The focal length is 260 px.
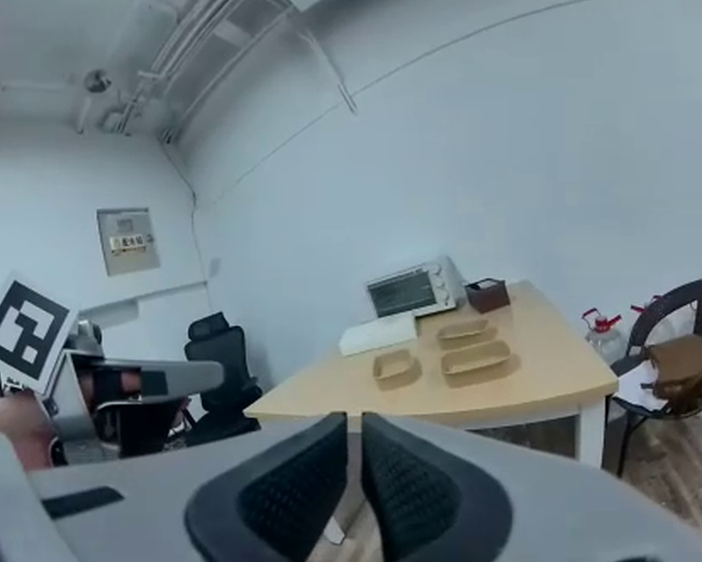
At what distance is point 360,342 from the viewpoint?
1030mm

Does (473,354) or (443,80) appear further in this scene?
(443,80)

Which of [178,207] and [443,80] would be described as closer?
[443,80]

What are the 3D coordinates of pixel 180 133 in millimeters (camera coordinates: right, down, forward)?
(-1820, -1590, 2238)

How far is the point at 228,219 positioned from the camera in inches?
84.18

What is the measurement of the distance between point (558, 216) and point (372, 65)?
4.632 feet

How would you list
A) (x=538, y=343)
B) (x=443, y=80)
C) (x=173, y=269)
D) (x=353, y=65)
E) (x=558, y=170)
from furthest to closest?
(x=173, y=269), (x=353, y=65), (x=443, y=80), (x=558, y=170), (x=538, y=343)

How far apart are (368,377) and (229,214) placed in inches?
77.76

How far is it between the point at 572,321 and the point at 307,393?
134.4cm

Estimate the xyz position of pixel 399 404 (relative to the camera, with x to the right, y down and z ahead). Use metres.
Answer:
(0.111, 0.285, 0.547)

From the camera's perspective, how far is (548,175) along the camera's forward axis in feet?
3.441

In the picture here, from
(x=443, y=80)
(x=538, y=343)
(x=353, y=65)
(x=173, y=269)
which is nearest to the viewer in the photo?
(x=538, y=343)

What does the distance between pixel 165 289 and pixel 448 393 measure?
234.3cm

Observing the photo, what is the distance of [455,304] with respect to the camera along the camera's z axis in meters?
1.135

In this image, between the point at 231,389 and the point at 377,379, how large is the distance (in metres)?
1.576

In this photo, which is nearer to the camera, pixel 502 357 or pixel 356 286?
pixel 502 357

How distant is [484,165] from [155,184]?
2764mm

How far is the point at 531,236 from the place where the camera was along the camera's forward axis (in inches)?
44.77

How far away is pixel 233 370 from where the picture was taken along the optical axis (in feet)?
5.980

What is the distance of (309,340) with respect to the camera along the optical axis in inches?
74.51

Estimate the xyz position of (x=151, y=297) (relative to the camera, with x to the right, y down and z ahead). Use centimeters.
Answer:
(-168.6, 13.5, 184.8)

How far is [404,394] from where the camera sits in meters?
0.586

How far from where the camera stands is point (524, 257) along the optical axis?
1.166 meters
